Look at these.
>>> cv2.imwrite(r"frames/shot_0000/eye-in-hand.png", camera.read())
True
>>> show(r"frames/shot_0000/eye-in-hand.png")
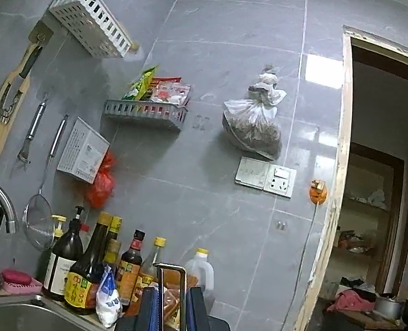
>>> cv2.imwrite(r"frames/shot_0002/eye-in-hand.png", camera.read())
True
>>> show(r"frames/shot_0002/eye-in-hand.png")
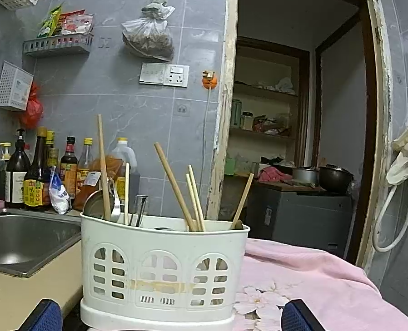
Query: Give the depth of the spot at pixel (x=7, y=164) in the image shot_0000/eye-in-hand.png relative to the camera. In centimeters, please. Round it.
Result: 55 cm
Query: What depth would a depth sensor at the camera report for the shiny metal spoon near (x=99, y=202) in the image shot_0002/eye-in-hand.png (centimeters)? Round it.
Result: 29 cm
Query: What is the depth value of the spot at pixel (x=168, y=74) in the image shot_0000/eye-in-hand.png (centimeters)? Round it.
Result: 102 cm
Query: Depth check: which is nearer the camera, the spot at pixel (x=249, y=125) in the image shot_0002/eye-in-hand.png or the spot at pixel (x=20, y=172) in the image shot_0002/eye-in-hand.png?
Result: the spot at pixel (x=20, y=172) in the image shot_0002/eye-in-hand.png
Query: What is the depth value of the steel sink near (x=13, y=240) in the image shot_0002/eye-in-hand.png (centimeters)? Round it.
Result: 66 cm
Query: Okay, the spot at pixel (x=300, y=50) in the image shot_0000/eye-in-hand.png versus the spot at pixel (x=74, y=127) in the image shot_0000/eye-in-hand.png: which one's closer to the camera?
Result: the spot at pixel (x=74, y=127) in the image shot_0000/eye-in-hand.png
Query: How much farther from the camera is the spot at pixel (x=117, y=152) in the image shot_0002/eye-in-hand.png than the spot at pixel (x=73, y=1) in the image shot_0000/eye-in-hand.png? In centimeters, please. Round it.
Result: 37 cm
